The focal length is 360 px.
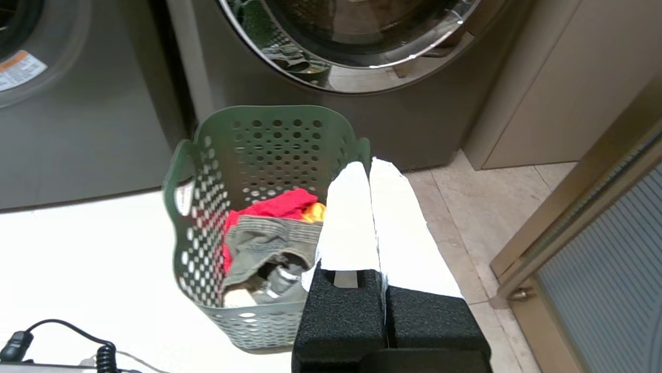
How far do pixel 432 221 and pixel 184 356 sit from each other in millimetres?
625

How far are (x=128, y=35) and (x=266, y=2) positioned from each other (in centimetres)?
24.4

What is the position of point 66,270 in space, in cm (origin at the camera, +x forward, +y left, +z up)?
(76.8, 55.2, -17.6)

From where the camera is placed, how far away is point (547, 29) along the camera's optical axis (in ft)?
2.382

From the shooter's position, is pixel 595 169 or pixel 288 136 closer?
pixel 595 169

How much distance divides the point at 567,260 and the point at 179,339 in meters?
0.733

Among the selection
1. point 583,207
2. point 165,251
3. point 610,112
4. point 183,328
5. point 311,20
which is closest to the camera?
point 583,207

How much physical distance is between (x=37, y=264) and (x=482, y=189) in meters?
1.069

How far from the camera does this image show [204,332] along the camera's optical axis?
714mm

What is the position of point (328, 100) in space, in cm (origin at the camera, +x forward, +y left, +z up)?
(76.0, 0.6, 18.0)

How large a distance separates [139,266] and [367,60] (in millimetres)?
638

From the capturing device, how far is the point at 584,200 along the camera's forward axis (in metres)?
0.595

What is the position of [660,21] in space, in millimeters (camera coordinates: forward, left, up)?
(735, -679, 339)

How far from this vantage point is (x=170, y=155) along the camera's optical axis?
834 mm

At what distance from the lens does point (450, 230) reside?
2.975 ft

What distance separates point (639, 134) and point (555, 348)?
422mm

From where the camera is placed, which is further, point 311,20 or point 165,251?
point 165,251

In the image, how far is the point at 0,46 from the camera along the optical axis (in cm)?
61.0

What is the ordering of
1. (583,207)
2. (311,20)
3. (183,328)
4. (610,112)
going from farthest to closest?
(610,112), (183,328), (311,20), (583,207)

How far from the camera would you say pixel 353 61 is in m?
0.690

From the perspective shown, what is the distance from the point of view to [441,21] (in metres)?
0.677

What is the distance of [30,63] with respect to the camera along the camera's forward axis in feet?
2.072

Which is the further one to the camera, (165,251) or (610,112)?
(610,112)
